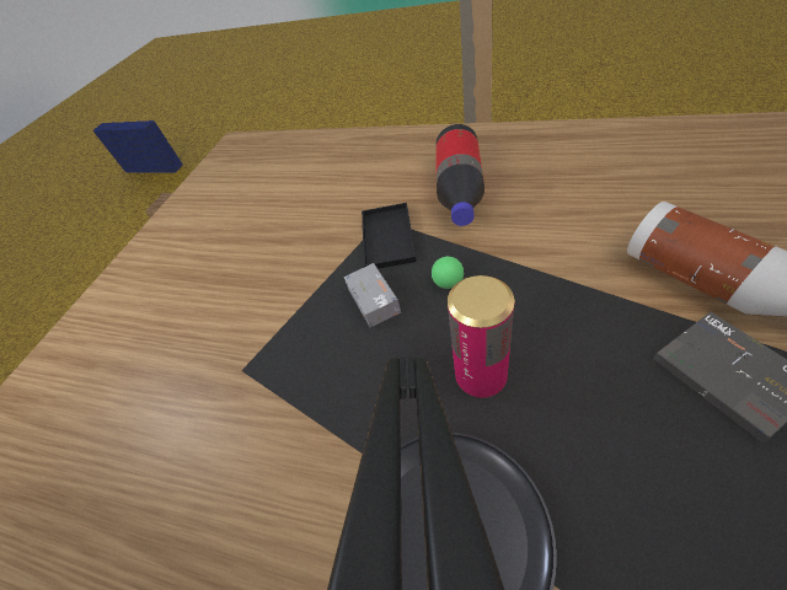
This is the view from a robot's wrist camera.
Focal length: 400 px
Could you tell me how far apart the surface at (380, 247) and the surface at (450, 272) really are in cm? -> about 13.4 cm
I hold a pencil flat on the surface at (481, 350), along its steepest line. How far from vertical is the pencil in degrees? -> about 0 deg
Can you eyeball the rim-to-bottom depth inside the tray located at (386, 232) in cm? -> about 0.8 cm
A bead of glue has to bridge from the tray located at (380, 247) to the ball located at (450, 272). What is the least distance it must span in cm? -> about 4.0 cm
